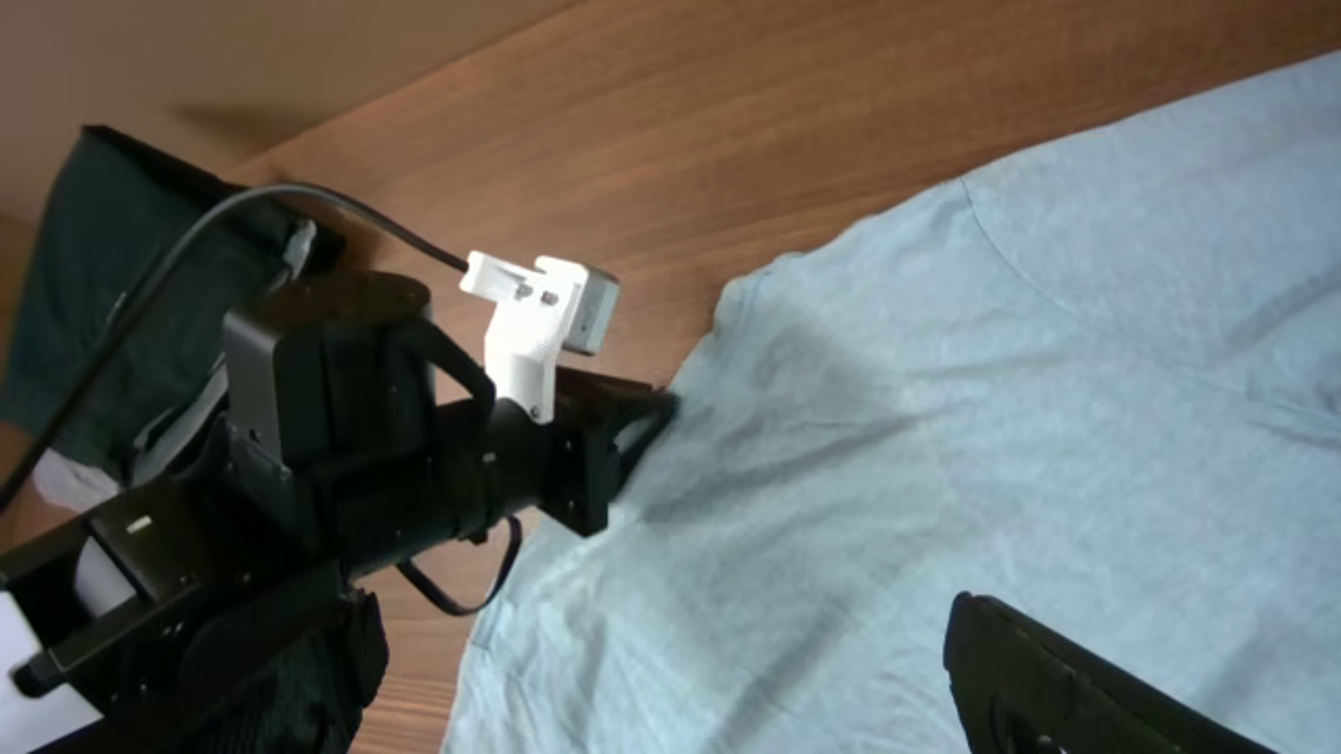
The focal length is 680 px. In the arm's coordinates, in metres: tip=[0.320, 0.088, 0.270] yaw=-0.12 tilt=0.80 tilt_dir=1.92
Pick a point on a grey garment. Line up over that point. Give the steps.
Grey garment: at (1013, 390)
Going straight down, the gripper lands at: (900, 578)
Error right in the picture ≈ 0.061 m
Error up in the picture ≈ 0.090 m
Picture right, in the arm's axes = (cos(yaw), sin(yaw)) = (cos(-0.12), sin(-0.12)) = (0.993, -0.120)
Picture up, in the arm's axes = (-sin(yaw), cos(yaw)) = (0.120, 0.993)
Move = error right × picture right + error up × picture up = 0.061 × (0.993, -0.120) + 0.090 × (0.120, 0.993) = (0.071, 0.082) m
Target = tip + move = (0.320, 0.088) + (0.071, 0.082) = (0.391, 0.170) m
Length of the move = √(0.071² + 0.082²) = 0.108 m
Lined up before the move (within 0.02 m)? 0.108 ≥ 0.02, so no
